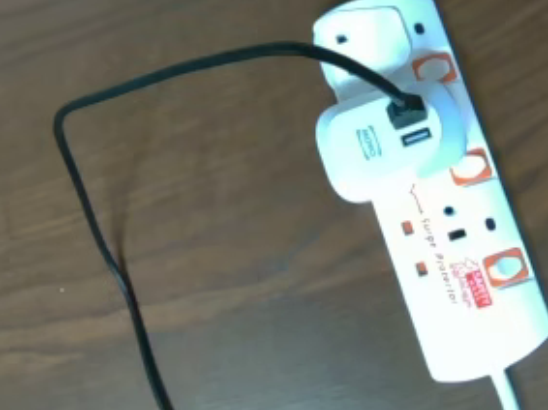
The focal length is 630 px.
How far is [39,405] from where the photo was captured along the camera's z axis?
38.8cm

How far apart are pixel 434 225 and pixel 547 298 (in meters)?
0.075

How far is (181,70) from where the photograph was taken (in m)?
0.382

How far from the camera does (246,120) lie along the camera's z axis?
37.2cm

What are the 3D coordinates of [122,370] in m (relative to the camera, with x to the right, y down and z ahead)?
(-0.092, 0.101, 0.379)

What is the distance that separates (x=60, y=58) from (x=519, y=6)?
0.904ft

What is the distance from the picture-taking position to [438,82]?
0.308 metres

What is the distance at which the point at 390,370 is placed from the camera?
347 millimetres

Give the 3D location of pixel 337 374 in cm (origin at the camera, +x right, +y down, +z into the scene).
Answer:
(3.6, 9.5, 35.3)

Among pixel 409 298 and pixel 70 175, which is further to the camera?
pixel 70 175

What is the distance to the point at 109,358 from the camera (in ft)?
1.249

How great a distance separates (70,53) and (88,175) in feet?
0.262

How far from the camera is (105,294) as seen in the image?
384 millimetres

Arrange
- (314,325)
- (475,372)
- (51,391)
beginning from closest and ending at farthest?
(475,372)
(314,325)
(51,391)

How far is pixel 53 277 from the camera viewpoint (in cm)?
39.1

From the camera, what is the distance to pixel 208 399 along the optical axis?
0.367 m

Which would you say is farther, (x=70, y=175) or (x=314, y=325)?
(x=70, y=175)

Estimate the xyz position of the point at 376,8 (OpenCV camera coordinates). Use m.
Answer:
(0.053, -0.103, 0.332)

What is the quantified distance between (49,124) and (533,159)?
28.9 centimetres

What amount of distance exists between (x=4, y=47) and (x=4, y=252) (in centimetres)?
13.5

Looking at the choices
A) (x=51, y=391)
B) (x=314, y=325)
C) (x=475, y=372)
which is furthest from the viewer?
(x=51, y=391)

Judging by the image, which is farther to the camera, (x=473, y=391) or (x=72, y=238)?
(x=72, y=238)

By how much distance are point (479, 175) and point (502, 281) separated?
2.15 inches
